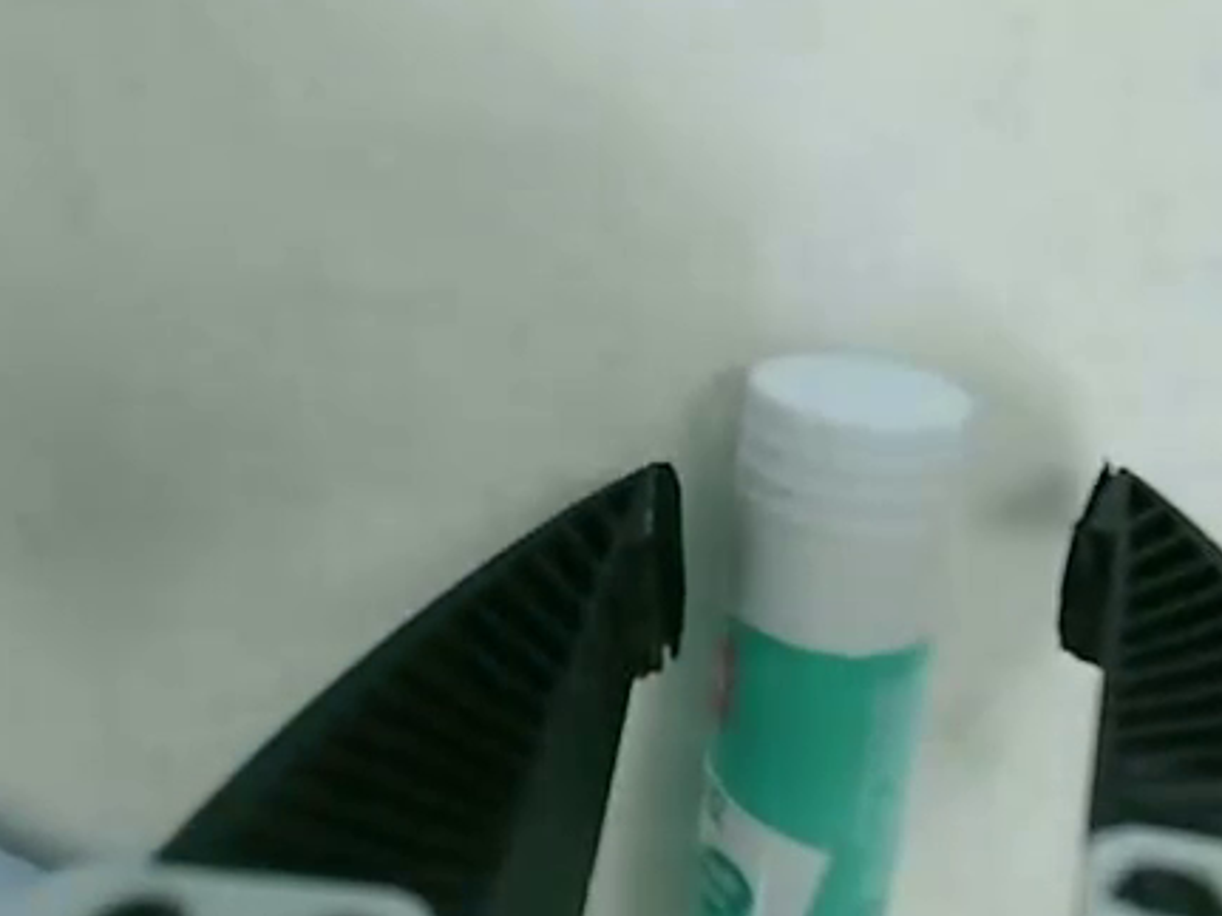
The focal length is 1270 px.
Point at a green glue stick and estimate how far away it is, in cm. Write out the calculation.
Position in the image: (826, 639)
Edge pixels: (725, 675), (922, 698)
Apparent span = sqrt((922 - 725)^2 + (698 - 675)^2) = 198 px
Actual span ≈ 2.0 cm
Depth = focal length * actual span / apparent span = 1270 * 2.0 / 198 = 12.8 cm
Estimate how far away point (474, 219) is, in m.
0.135
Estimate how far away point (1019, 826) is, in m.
0.155
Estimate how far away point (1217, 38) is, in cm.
13.4
